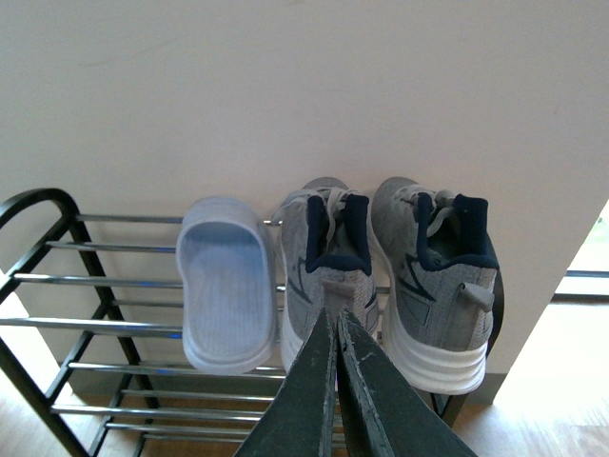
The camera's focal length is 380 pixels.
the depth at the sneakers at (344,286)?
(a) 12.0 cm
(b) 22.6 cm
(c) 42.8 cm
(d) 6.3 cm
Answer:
(b)
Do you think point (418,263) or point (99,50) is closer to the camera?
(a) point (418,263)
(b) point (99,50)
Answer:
(a)
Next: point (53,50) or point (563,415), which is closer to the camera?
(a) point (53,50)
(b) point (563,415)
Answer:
(a)
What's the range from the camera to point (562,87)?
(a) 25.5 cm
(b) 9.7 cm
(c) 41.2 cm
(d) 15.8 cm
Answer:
(c)
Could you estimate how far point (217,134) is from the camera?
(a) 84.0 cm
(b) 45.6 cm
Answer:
(b)
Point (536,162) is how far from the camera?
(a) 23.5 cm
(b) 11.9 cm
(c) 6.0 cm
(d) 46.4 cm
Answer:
(d)
